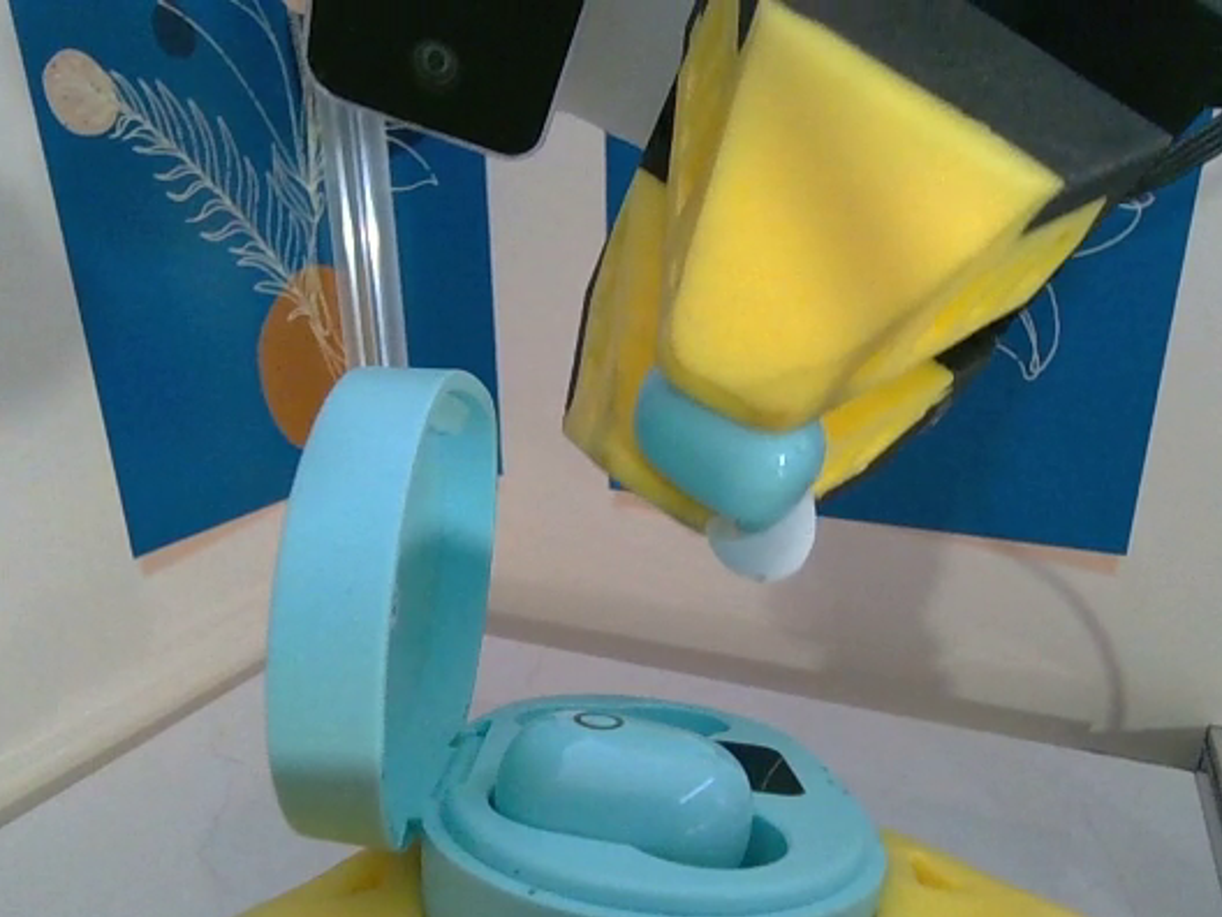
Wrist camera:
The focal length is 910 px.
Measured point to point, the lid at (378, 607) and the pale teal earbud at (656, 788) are 2.6 centimetres apart.
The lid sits 5.9 centimetres from the camera.
